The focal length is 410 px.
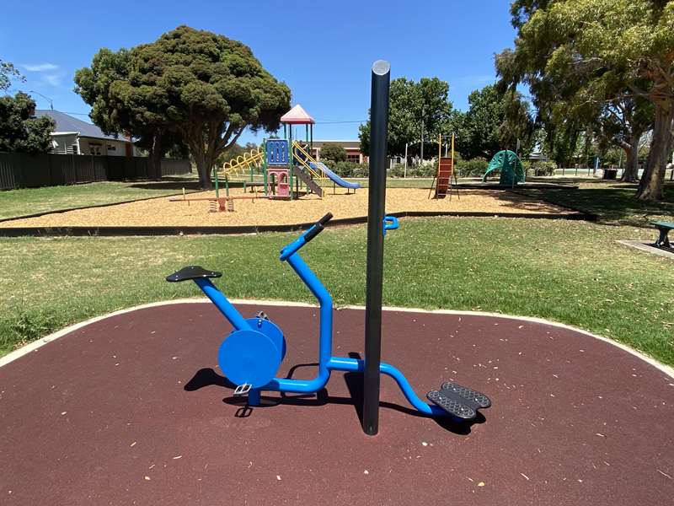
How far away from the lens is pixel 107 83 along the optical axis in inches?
1039

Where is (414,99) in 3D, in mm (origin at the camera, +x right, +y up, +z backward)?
(9796, 19327, -51250)

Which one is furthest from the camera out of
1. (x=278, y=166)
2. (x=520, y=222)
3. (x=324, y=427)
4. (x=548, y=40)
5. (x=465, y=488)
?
(x=278, y=166)

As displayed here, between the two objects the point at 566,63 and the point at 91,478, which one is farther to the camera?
the point at 566,63

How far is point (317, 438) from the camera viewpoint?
7.93 ft

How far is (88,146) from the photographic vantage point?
37.5 m

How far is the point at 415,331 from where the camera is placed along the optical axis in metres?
3.98

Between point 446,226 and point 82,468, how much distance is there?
29.3ft

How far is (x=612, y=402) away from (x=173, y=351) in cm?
340

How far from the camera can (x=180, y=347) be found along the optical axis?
11.9 feet

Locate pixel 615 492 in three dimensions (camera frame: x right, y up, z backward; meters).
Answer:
(1.38, -1.19, -2.03)

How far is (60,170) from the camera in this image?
990 inches

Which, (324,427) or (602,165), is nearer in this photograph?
(324,427)

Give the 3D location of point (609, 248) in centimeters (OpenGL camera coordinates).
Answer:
(506, 9, -757)

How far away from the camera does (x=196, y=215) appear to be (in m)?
12.6

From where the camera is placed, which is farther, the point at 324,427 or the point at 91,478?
the point at 324,427

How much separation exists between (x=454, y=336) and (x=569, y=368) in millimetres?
960

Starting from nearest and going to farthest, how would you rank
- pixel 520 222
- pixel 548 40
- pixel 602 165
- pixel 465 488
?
pixel 465 488
pixel 520 222
pixel 548 40
pixel 602 165

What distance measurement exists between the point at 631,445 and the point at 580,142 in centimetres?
7169

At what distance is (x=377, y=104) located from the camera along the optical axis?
197 cm

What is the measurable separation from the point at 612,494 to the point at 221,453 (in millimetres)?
2023

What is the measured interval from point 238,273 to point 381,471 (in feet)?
14.0

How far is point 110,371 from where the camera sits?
3.21m
